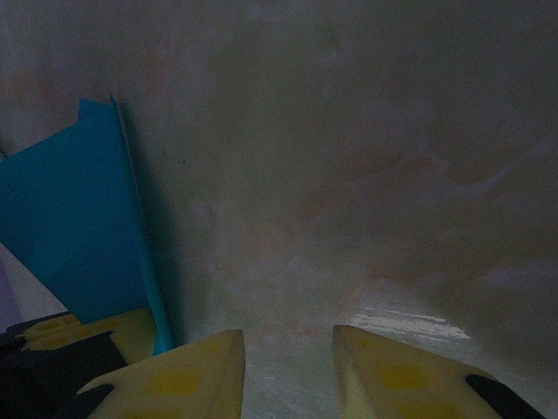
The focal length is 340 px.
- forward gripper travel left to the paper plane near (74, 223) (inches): 4
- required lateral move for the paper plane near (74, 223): left
